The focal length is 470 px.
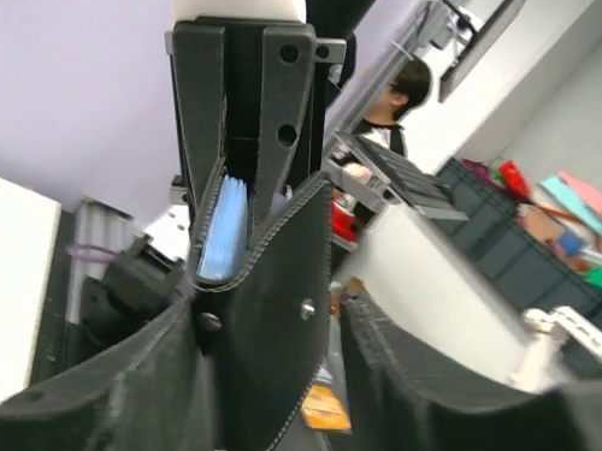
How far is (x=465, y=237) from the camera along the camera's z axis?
8.762 ft

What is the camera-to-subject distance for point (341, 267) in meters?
3.298

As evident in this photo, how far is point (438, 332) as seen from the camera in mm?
2613

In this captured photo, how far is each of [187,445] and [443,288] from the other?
2364mm

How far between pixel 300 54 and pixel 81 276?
22.28 inches

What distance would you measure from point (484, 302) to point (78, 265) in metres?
2.277

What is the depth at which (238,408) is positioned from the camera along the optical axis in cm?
15.9

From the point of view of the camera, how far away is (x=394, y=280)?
2.943 meters

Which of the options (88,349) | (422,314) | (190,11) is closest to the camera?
(190,11)

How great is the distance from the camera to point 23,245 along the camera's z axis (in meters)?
0.617

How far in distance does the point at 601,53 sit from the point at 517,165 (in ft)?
2.573

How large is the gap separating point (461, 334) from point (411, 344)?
2.633 m

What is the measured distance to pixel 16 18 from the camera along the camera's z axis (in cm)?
62.3

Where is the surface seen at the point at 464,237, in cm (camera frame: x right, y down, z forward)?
(92.5, 6.9, 267.7)

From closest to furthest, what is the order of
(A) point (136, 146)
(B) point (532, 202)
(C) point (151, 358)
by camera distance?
(C) point (151, 358), (A) point (136, 146), (B) point (532, 202)

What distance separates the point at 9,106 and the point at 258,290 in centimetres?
69.9

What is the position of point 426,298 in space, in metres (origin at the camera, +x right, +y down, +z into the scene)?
(0.735, 0.430, 2.747)

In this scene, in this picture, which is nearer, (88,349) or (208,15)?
(208,15)

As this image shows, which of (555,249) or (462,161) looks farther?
(462,161)

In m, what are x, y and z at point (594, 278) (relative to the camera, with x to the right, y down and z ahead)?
(1.362, 0.246, 2.177)

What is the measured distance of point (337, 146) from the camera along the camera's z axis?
0.833 meters

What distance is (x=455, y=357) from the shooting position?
98.28 inches

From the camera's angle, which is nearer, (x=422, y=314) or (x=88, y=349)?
(x=88, y=349)
